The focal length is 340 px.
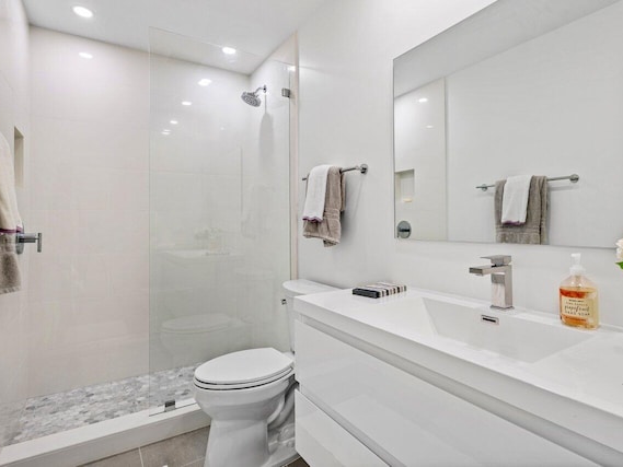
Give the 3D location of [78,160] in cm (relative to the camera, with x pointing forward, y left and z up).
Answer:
(227, 156, 49)

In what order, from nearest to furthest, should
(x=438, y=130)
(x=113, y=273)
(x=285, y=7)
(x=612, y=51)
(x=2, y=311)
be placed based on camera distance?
(x=612, y=51)
(x=438, y=130)
(x=2, y=311)
(x=285, y=7)
(x=113, y=273)

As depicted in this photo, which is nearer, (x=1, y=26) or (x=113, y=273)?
(x=1, y=26)

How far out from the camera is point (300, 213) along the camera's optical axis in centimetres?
218

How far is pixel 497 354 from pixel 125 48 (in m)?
2.89

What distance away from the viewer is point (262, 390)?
1.47 metres

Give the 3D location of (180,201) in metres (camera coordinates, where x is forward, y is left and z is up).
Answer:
(1.90, 0.74, 0.18)

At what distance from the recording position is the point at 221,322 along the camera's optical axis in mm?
2032

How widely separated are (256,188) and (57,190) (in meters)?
1.31

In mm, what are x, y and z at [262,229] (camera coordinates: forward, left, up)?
(2123, 309, 27)

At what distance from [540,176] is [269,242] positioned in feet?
4.99

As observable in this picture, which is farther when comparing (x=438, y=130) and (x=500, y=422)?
(x=438, y=130)

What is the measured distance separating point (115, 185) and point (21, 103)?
0.66 m

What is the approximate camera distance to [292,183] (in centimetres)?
222

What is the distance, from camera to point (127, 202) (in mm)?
2416

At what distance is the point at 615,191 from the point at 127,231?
260 cm

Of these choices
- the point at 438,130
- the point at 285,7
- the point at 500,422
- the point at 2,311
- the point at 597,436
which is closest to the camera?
the point at 597,436

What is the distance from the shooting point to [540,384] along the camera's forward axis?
1.75 feet

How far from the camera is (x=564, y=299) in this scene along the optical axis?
2.79ft

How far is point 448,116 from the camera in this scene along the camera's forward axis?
48.8 inches

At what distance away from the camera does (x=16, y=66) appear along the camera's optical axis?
5.82ft

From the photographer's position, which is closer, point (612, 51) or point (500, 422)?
point (500, 422)

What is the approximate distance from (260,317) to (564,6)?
1965 mm
